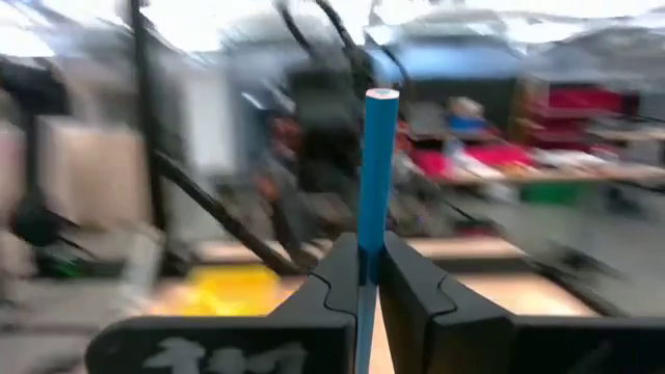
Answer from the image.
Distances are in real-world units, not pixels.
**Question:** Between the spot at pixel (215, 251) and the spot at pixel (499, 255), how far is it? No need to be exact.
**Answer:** About 0.6 meters.

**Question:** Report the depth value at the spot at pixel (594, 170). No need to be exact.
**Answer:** Roughly 2.3 meters from the viewpoint.

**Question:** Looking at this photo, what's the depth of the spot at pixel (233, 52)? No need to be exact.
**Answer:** The depth is 3.6 meters.

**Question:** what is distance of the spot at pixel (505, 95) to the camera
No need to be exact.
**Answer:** The depth is 4.0 meters.

